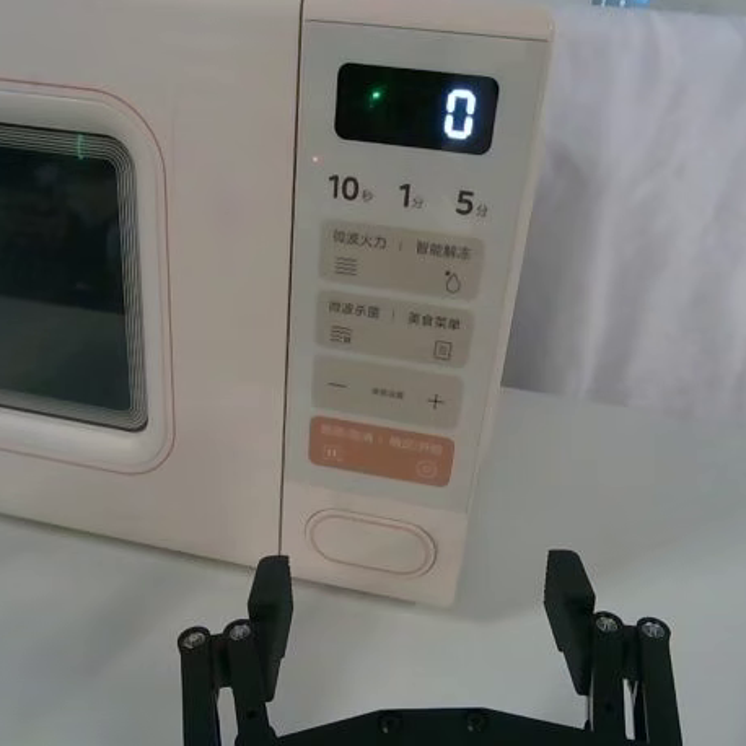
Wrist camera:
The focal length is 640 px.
**Question:** Camera distance of the orange key (metres)? Digits only.
**Answer:** 0.262

**Question:** How long is the button, as best you can tell (metres)? Digits only.
**Answer:** 0.058

**Question:** Length of the orange key (longest side) (metres)? Digits only.
**Answer:** 0.059

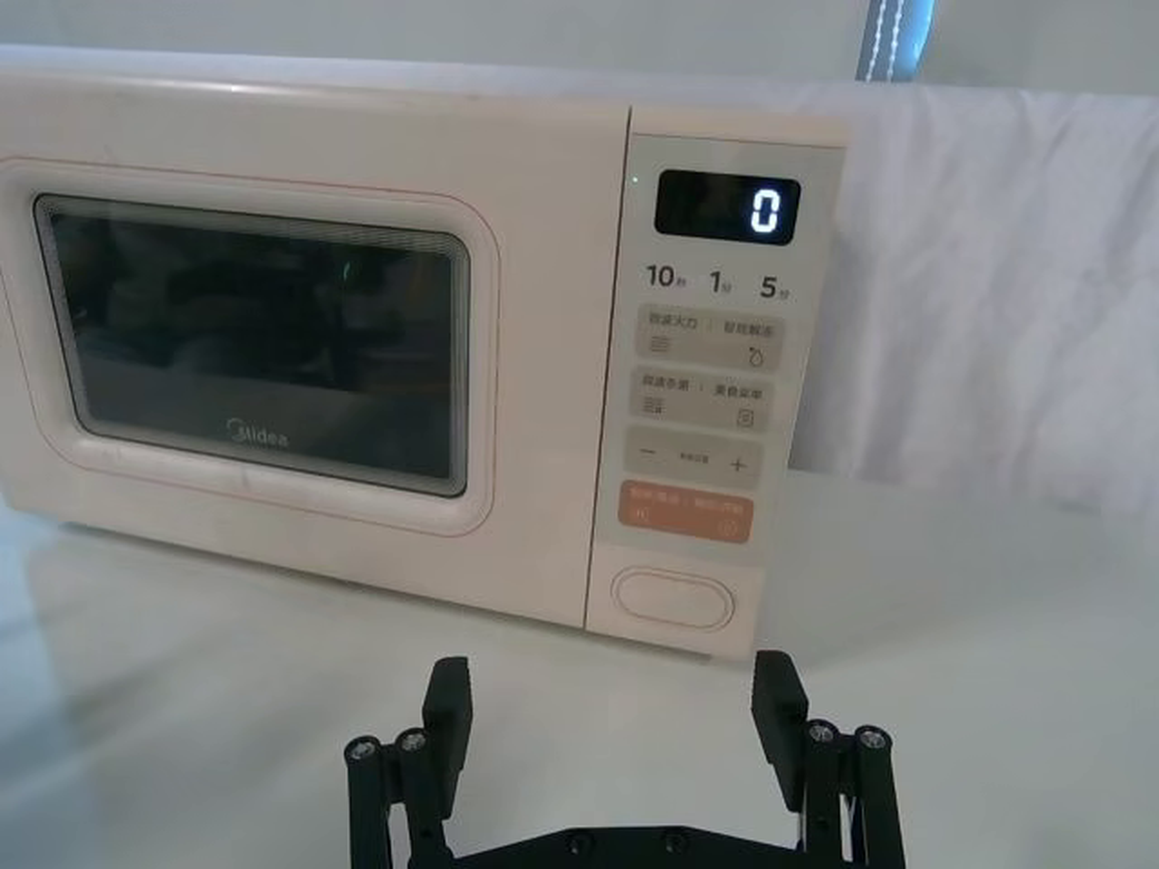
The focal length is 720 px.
**Question:** Camera distance of the blank cream button (metres)? Digits only.
**Answer:** 0.339

**Question:** How long is the blank cream button, as best you can tell (metres)? Digits only.
**Answer:** 0.059

